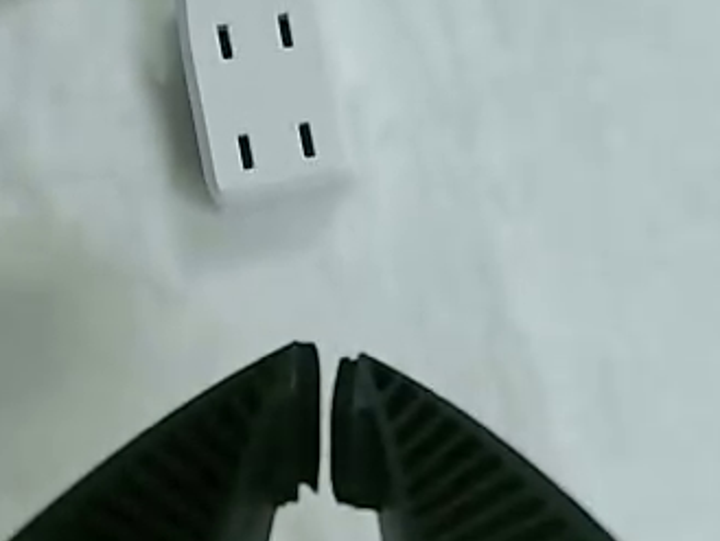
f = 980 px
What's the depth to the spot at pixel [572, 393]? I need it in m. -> 0.21
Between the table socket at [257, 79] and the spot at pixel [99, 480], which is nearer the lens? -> spot at pixel [99, 480]
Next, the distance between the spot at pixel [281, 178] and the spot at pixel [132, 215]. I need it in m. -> 0.04
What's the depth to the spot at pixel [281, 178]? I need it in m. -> 0.19
